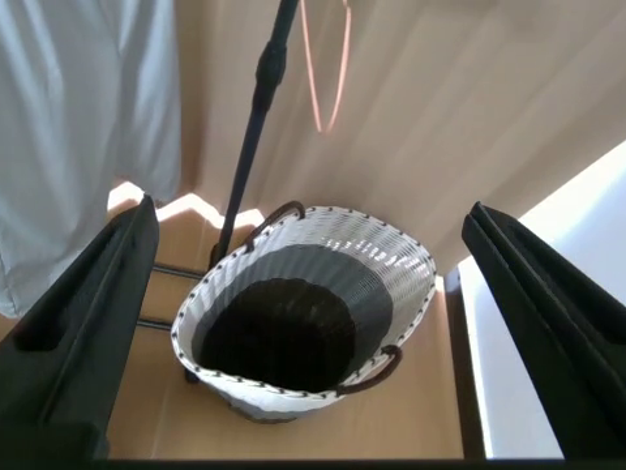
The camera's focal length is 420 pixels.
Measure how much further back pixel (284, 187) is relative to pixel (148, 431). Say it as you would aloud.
Twenty-six centimetres
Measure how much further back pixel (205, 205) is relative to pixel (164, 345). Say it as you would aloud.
Twenty-one centimetres
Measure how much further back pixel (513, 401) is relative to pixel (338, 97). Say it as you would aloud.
Nineteen centimetres
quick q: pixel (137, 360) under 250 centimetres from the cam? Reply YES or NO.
YES
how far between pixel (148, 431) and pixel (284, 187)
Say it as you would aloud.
Seventy-one centimetres
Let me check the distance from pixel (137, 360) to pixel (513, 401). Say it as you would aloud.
Ninety-five centimetres
